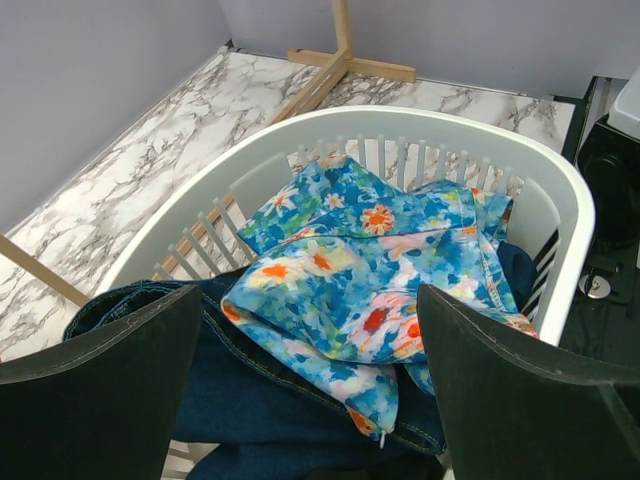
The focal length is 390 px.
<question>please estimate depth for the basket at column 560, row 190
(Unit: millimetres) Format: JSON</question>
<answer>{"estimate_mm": 317}</answer>
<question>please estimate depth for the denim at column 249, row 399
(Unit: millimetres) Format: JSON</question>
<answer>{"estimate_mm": 290}</answer>
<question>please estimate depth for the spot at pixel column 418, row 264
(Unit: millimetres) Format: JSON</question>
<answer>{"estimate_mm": 314}</answer>
